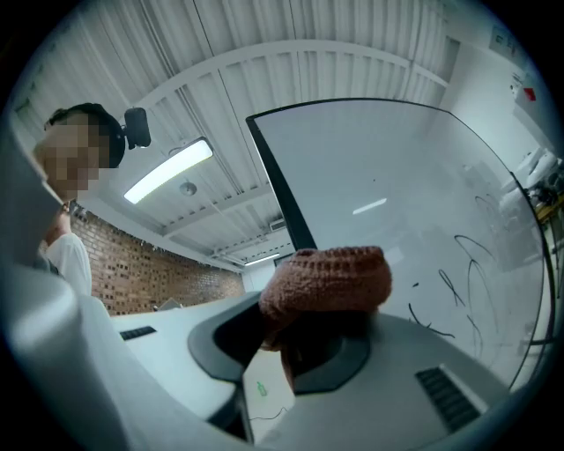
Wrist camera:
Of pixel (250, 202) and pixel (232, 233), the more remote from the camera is pixel (232, 233).
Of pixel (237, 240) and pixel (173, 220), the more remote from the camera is pixel (237, 240).
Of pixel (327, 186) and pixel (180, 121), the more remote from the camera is pixel (180, 121).
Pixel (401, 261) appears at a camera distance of 0.3 ft.
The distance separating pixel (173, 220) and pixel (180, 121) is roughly 5.7 ft.
